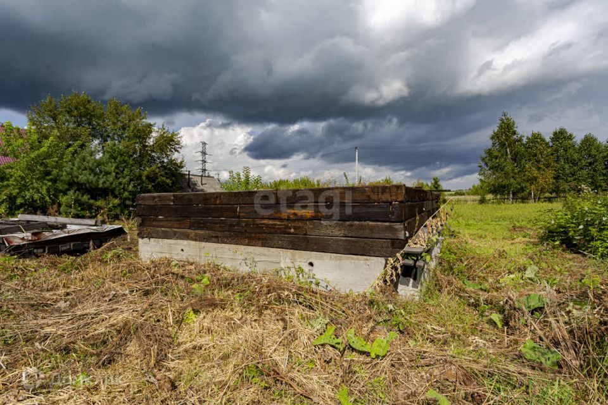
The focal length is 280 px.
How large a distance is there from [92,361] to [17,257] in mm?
5999

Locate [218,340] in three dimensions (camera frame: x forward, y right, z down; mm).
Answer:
(2861, -886, 1422)

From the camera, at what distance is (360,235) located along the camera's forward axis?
388 centimetres

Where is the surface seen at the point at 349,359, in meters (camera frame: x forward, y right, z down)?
(2.53, 0.42, 1.43)

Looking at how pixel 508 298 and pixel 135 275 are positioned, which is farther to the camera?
pixel 135 275

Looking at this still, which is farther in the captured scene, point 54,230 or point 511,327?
point 54,230

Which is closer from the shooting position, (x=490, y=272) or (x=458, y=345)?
(x=458, y=345)

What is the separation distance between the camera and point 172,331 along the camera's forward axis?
307 cm

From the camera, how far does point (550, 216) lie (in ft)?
26.2

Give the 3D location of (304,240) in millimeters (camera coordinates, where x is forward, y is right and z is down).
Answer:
(4309, 15, 586)

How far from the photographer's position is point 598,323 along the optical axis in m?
2.42

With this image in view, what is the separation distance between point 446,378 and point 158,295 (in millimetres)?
3526

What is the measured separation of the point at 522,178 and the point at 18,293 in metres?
41.7

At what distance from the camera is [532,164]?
34094 mm

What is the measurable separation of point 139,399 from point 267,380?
3.36ft

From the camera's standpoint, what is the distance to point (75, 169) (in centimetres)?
1423

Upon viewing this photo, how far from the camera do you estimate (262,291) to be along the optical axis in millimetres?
3607

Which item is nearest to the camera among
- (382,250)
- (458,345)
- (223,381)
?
(223,381)

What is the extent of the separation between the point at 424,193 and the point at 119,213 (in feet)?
53.5

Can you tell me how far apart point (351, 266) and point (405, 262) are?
0.78 m

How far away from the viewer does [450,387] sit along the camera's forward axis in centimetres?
219

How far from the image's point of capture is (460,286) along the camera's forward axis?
4109 millimetres

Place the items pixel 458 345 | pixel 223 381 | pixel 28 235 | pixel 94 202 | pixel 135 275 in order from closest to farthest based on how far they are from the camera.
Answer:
pixel 223 381, pixel 458 345, pixel 135 275, pixel 28 235, pixel 94 202
